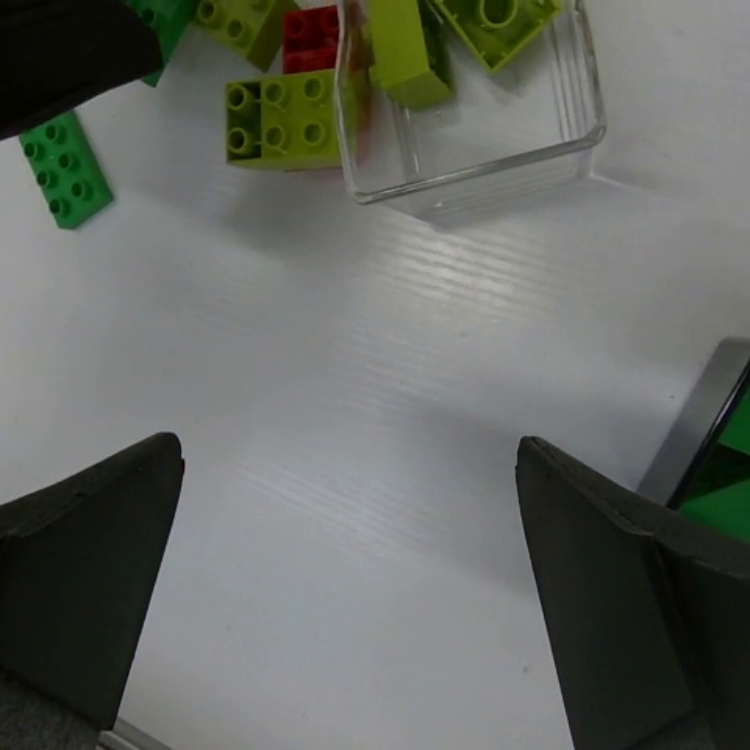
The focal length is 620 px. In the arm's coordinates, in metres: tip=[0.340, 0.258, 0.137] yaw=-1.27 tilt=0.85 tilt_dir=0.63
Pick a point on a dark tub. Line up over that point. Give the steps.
Dark tub: at (708, 441)
Spot straight below the gripper: (455, 394)
Offset right in the picture ≈ 0.089 m
Offset up in the picture ≈ -0.006 m
Picture right, in the arm's axes = (cos(yaw), sin(yaw)) = (cos(-1.27), sin(-1.27)) = (0.296, -0.955)
Picture up, in the arm's axes = (-sin(yaw), cos(yaw)) = (0.955, 0.296)
Move = offset right * picture right + offset up * picture up = 0.089 * (0.296, -0.955) + (-0.006) * (0.955, 0.296) = (0.021, -0.087) m
Target = tip + move = (0.340, 0.258) + (0.021, -0.087) = (0.361, 0.171) m
Length of the move = sqrt(0.021^2 + (-0.087)^2) = 0.089 m
Already lined up (within 0.02 m)? 0.089 >= 0.02, so no
